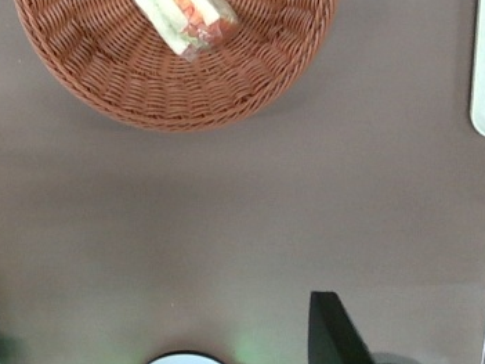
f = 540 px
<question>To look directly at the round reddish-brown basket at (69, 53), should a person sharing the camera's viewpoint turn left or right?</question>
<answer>left</answer>
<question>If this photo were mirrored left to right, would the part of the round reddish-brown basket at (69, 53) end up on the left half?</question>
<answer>no</answer>
